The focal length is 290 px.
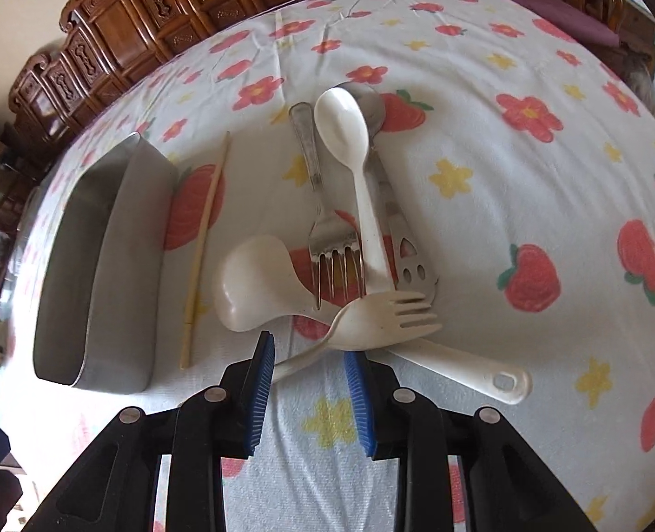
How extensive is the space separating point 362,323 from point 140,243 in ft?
0.514

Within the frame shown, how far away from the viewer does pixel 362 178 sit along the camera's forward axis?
0.158 metres

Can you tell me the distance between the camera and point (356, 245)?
14.5cm

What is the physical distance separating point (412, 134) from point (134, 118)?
44.4cm

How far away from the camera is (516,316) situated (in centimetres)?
11.0

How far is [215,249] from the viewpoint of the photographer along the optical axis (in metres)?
0.174

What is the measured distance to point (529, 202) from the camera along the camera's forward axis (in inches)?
5.00

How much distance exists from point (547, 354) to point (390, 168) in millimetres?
132

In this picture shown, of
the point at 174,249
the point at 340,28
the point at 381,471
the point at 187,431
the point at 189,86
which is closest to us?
the point at 187,431

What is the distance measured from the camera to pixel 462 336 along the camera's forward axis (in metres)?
0.115

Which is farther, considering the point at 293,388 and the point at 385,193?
the point at 385,193

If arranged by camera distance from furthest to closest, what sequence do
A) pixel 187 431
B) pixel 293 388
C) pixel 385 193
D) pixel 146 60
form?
1. pixel 146 60
2. pixel 385 193
3. pixel 293 388
4. pixel 187 431

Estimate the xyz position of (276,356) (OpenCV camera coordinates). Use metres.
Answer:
(-0.025, 0.045, 0.136)

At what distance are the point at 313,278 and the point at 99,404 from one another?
0.206 metres

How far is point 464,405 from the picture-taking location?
0.339 feet

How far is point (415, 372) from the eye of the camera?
115 mm

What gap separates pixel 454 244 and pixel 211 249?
0.474 feet

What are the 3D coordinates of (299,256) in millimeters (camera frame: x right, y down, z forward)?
(-15, -5, 154)

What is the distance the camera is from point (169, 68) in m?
0.409

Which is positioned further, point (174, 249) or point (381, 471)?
point (174, 249)

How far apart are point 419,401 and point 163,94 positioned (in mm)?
499

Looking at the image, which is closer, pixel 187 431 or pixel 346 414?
pixel 187 431

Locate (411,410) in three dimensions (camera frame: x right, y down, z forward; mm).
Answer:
(24, 40, 70)
